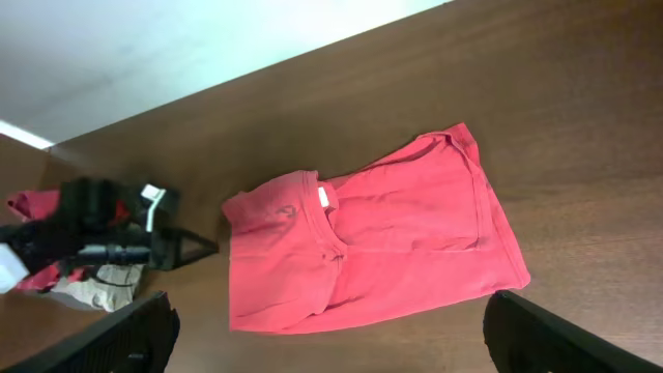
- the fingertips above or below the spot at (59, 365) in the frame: Above
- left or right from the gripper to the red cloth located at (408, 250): Right
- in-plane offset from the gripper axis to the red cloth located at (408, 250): 4.7 in to the right, 9.1 in down
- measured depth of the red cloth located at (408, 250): 20.2 in
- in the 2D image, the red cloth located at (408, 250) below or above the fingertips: Above
